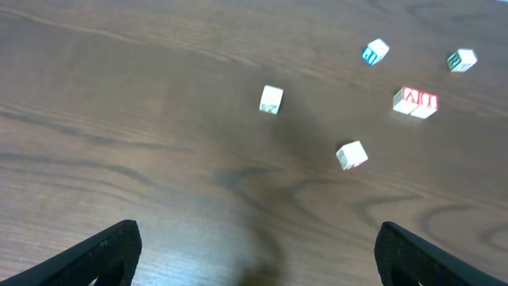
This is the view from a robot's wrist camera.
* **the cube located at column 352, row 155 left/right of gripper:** Right.
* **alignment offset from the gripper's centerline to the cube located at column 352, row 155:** 14.3 cm right, 11.3 cm down.
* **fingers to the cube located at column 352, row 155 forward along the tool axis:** 26.7 cm.
